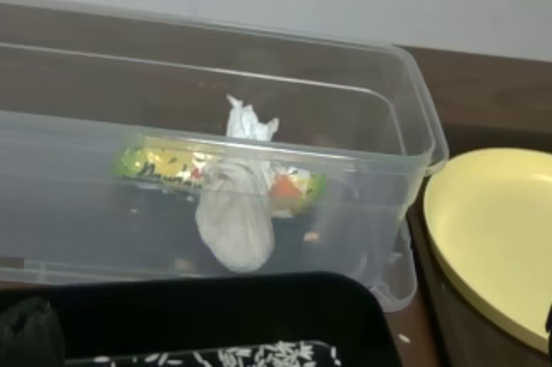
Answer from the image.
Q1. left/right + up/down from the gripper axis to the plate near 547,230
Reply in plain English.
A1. Move 167mm right and 156mm down.

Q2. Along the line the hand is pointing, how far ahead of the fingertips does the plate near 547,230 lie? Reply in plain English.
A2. The plate near 547,230 is 237mm ahead.

